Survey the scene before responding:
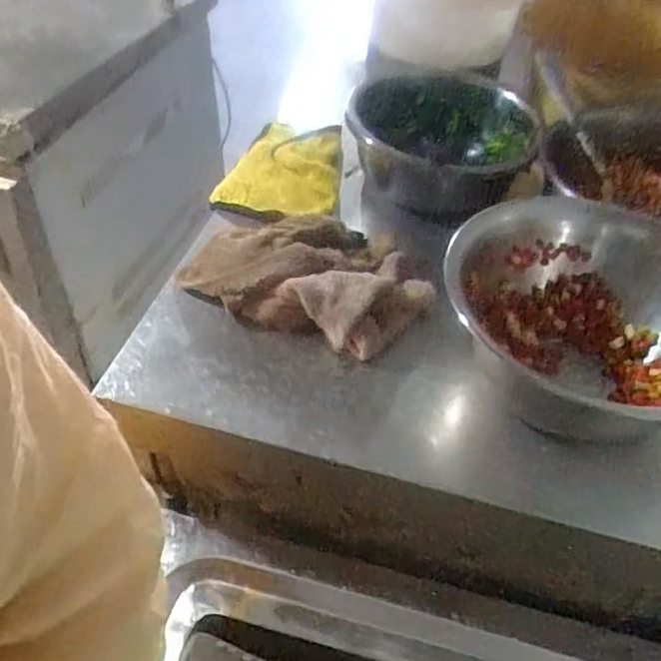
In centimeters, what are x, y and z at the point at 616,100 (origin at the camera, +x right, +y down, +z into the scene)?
(30.0, -24.1, 68.0)

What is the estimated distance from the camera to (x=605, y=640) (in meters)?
0.527

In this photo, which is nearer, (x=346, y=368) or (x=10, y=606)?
(x=10, y=606)

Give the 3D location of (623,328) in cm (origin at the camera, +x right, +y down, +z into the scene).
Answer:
(25.2, -0.2, 55.7)

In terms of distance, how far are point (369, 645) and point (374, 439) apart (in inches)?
6.95

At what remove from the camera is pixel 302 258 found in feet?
1.823

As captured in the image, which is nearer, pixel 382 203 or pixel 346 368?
pixel 346 368

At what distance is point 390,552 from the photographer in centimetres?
54.5

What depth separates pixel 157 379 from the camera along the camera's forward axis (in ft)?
1.684

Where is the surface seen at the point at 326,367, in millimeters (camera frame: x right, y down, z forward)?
(-4, 30, 527)

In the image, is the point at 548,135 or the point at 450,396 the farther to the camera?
the point at 548,135

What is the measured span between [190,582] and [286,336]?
0.725ft

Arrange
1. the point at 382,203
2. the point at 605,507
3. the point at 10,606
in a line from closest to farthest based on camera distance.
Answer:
the point at 10,606
the point at 605,507
the point at 382,203

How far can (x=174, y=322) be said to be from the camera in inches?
21.85

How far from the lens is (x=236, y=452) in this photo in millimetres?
507

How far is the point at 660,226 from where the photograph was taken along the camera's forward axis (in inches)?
20.70

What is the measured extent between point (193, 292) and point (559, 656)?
428 mm

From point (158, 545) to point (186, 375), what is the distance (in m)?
0.212

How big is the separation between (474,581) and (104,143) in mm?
1081

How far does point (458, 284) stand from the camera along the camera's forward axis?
549 mm

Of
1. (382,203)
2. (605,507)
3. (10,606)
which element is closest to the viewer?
(10,606)

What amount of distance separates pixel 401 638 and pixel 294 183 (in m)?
0.445

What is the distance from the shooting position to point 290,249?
555 millimetres
